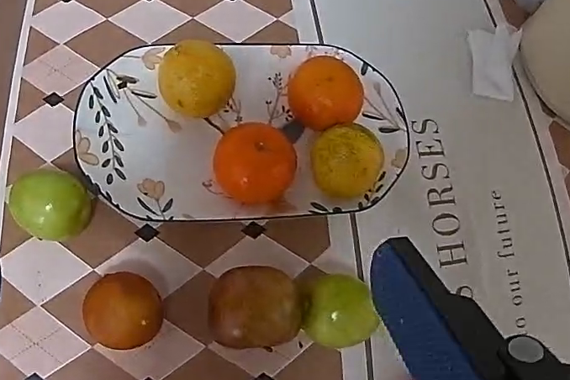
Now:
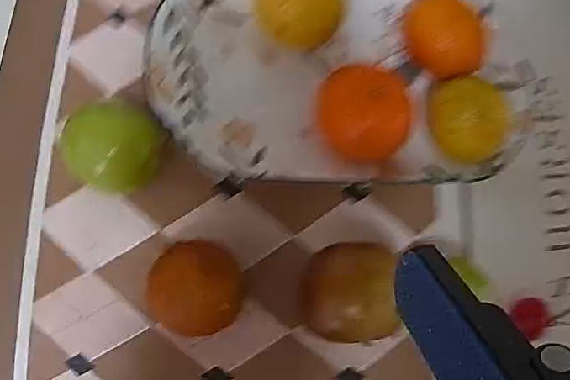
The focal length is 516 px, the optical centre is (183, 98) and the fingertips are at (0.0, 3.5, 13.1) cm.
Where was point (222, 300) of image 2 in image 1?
[142, 317]
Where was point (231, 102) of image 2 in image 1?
[145, 164]
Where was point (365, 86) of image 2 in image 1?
[250, 141]
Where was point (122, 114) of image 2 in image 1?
[57, 178]
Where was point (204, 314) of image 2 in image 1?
[128, 330]
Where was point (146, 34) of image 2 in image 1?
[75, 112]
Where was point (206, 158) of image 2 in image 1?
[126, 209]
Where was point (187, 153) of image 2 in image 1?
[111, 206]
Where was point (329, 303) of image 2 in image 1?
[229, 316]
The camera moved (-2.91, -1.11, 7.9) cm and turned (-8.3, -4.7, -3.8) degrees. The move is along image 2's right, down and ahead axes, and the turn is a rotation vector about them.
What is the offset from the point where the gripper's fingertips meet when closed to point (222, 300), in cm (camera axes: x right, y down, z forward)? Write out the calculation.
In image 1: (142, 317)
Lens distortion: too large to triangulate
Depth: about 25.2 cm
Right of the camera: about 2.0 cm
Down from the camera: about 10.4 cm
Offset = (right, down, depth) - fingertips = (2.0, 10.4, 25.2) - (0.0, 3.5, 13.1) = (2.0, 6.9, 12.1) cm
Would the fingertips close on that exact spot? no
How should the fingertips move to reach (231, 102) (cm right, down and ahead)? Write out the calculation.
In image 1: (145, 164)
Lens distortion: small
With the camera's turn undone = (145, 164) rotated by (8.3, 4.7, 3.8) degrees = (186, 88)
Parallax in x = 186 - 231 = -45 px
Pixels from centre = 186 - 183 = 3 px
Depth = (focal length * move right - pixels from centre * move ahead) / parallax = (516 * (-2.91) - 3 * 7.9) / (-45) = (-1501.56 - 23.7) / (-45) = -1525.26 / (-45) = 33.9 cm
Right of the camera = (x - centre x) * depth / focal length = (231 - 183) * 33.9 / 516 = 3.2 cm
Down from the camera = (y - centre y) * depth / focal length = (102 - 98) * 33.9 / 516 = 0.3 cm
Offset = (right, down, depth) - fingertips = (3.2, 0.3, 33.9) - (0.0, 3.5, 13.1) = (3.2, -3.2, 20.8) cm
Would the fingertips close on that exact spot? no
